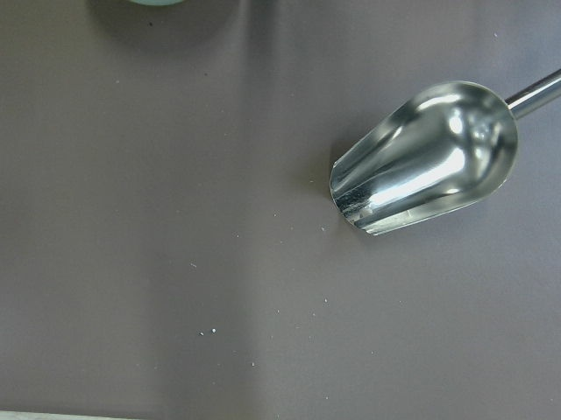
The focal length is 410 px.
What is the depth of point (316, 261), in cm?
35.5
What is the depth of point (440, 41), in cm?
34.9
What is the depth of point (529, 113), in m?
0.319
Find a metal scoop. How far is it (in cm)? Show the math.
Position in the image: (425, 157)
Opposite edges: (430, 88), (471, 204)
Apparent size = √((471 − 430)² + (204 − 88)²) = 123 px
Real size ≈ 9.8 cm
Distance = focal length × real size / apparent size = 410 × 9.8 / 123 = 32.7 cm
